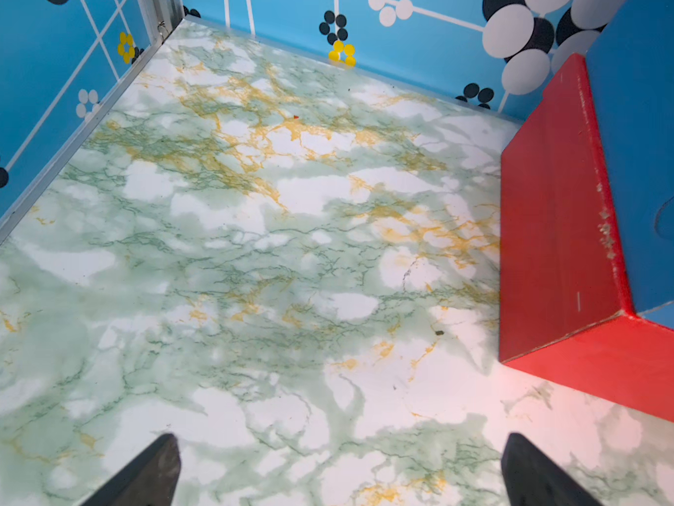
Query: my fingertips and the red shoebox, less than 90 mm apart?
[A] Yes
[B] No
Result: B
